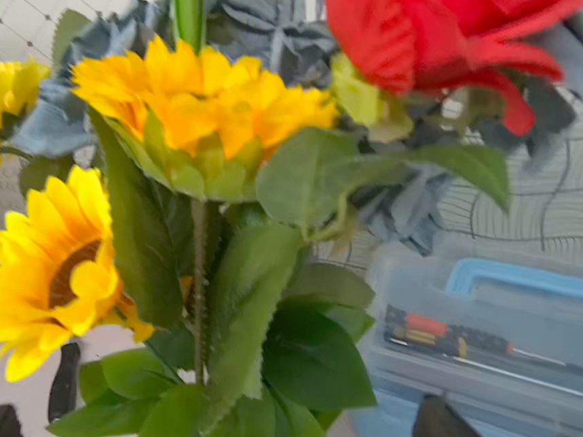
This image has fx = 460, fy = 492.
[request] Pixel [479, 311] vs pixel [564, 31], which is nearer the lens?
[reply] Pixel [564, 31], I think.
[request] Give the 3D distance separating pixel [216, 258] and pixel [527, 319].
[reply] 31 centimetres
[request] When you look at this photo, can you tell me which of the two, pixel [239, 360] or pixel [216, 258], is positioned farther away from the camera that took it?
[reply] Pixel [216, 258] is the more distant one.
